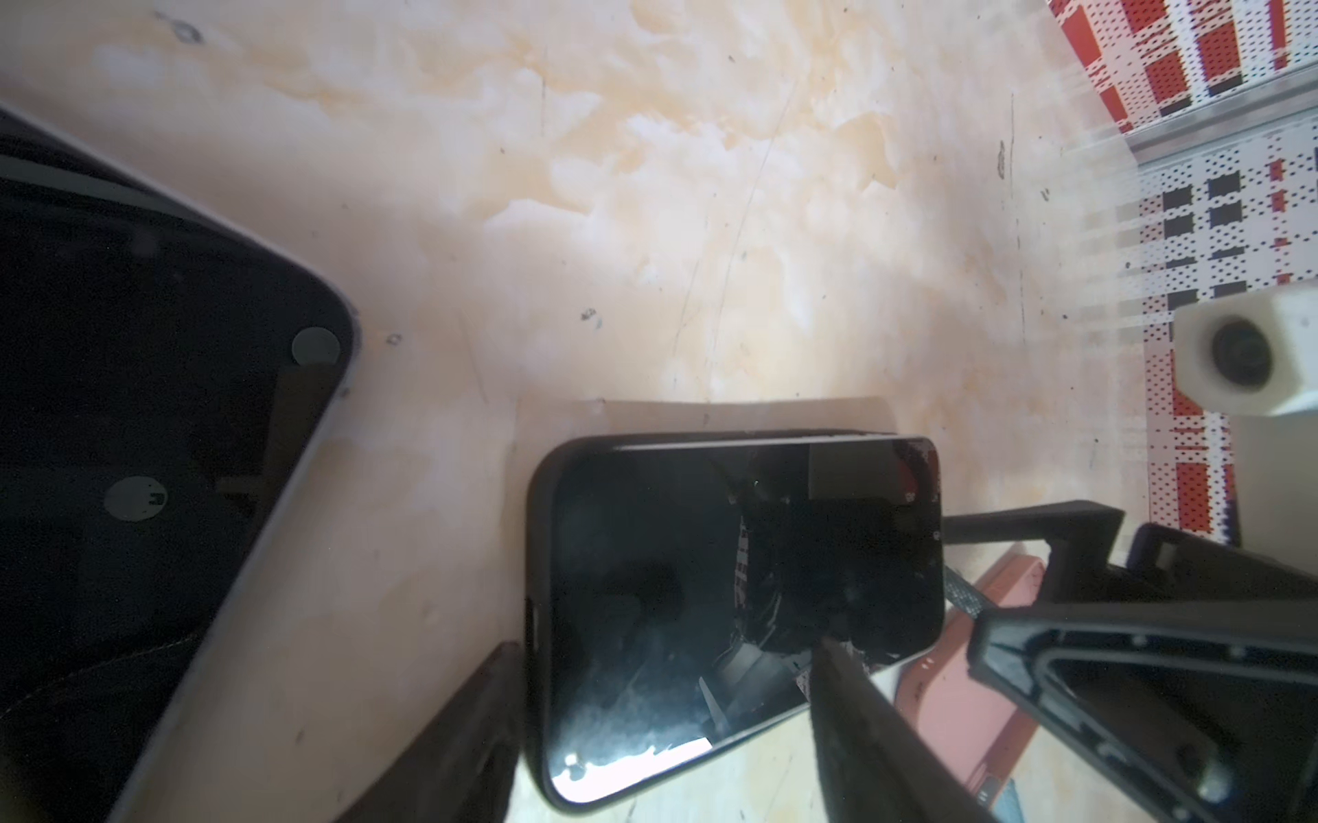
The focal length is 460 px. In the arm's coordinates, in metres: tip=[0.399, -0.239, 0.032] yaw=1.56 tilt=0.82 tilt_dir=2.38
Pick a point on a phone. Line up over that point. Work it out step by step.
Phone: pixel (713, 583)
Spot straight below the gripper: (637, 658)
Gap right in the image ≈ 0.020 m
Gap up in the image ≈ 0.012 m
Image right, in the arm's axes = (cos(yaw), sin(yaw)) = (cos(1.56), sin(1.56)) = (0.011, 1.000)
Image up, in the arm's axes = (-sin(yaw), cos(yaw)) = (-1.000, 0.011)
Move = gap right · image right + gap up · image up = 0.020 · (0.011, 1.000) + 0.012 · (-1.000, 0.011) = (-0.012, 0.020) m
Target = tip + move = (0.399, -0.239) + (-0.012, 0.020) = (0.387, -0.219) m
Length of the move = √((-0.012)² + 0.020²) = 0.023 m
Lined up before the move (within 0.02 m)? 0.023 ≥ 0.02, so no
